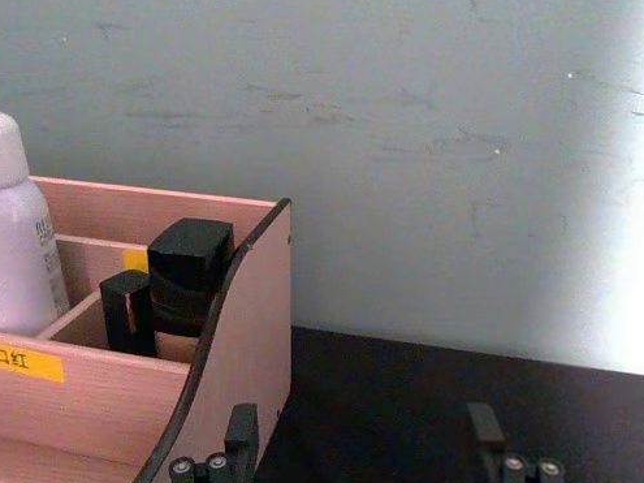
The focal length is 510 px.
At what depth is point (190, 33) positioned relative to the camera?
1.180 ft

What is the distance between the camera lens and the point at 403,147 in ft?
1.179

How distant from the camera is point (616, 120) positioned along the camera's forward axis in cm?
32.4

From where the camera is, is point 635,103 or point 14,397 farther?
point 635,103

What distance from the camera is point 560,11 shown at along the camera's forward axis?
0.308 m

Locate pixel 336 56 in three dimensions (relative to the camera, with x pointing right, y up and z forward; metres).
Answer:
(0.010, 0.123, 0.346)

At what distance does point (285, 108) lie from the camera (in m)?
0.366

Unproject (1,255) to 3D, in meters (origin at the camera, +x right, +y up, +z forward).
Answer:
(-0.136, -0.006, 0.220)

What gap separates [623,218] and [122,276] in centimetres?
32.0

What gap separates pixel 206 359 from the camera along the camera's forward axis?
0.652 ft

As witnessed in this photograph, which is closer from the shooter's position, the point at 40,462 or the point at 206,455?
the point at 206,455

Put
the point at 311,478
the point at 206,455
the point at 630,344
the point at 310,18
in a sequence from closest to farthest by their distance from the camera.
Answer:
the point at 206,455, the point at 311,478, the point at 310,18, the point at 630,344

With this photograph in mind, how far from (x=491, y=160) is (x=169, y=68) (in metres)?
0.236

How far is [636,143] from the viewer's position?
32.6 centimetres

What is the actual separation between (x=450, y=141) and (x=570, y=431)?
0.206 meters

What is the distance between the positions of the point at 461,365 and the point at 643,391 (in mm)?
129

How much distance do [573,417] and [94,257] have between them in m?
0.309

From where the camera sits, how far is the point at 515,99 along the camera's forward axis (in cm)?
33.2

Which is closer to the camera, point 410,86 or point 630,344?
point 410,86

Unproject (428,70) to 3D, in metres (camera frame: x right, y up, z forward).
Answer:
(0.070, 0.112, 0.337)

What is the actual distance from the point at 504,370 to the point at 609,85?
20.6 cm

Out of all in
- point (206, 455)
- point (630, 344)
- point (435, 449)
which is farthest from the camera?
point (630, 344)

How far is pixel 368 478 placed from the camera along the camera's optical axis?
281mm
